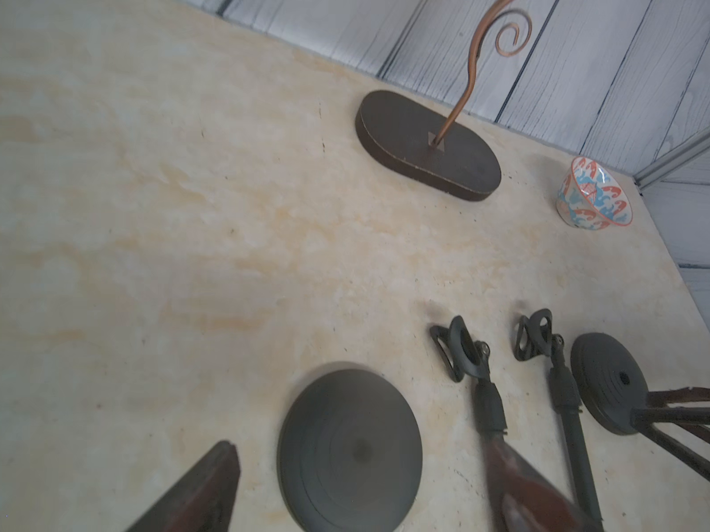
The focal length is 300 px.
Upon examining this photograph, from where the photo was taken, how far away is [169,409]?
7.86 inches

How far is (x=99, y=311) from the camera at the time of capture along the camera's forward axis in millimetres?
211

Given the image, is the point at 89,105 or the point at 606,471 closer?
the point at 89,105

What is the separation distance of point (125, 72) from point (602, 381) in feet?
1.982

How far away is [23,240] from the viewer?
21.4 centimetres

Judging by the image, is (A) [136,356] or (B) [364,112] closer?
(A) [136,356]

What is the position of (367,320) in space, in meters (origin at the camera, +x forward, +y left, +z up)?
(0.285, -0.012, -0.050)

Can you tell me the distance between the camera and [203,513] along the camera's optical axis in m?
0.069

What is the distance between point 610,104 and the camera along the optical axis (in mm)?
562

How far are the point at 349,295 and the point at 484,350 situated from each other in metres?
0.145

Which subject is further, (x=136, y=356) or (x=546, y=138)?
(x=546, y=138)

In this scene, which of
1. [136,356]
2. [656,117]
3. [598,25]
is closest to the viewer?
[136,356]

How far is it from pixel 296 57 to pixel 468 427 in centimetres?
47.3

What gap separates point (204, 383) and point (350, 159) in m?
0.277

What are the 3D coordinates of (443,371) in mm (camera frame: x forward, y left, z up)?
(290, -87, -98)

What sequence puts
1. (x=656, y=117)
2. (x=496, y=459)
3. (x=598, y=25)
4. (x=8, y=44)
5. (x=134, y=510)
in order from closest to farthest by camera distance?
(x=496, y=459) < (x=134, y=510) < (x=8, y=44) < (x=598, y=25) < (x=656, y=117)

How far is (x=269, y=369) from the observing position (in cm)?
23.4

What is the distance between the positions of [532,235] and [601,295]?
130mm

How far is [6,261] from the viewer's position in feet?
0.674

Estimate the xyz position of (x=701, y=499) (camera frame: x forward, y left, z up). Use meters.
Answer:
(0.337, -0.407, -0.256)

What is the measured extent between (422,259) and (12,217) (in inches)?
13.87

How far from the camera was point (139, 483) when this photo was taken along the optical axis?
0.177 metres

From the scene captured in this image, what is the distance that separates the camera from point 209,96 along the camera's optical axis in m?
0.337
